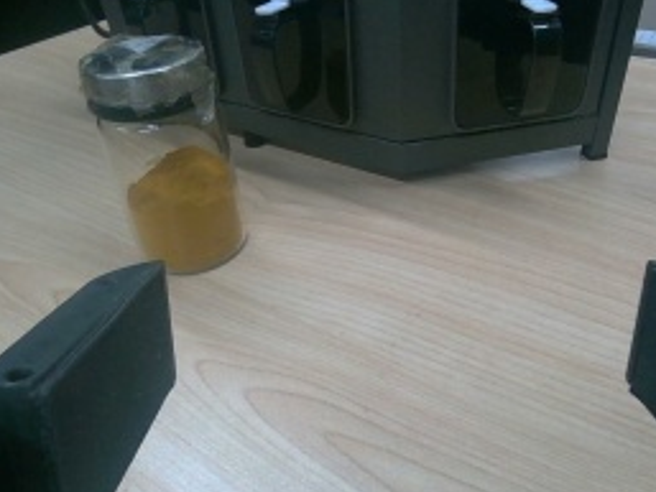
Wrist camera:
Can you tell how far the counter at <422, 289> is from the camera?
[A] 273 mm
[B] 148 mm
[A]

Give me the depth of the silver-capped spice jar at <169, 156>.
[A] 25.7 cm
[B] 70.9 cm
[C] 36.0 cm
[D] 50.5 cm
[A]

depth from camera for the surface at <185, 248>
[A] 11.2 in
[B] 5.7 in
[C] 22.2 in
[A]

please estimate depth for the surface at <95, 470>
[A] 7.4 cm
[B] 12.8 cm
[A]

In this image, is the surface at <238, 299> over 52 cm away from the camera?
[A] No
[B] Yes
[A]

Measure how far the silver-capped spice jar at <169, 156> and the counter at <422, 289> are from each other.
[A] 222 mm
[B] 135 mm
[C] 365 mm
[B]

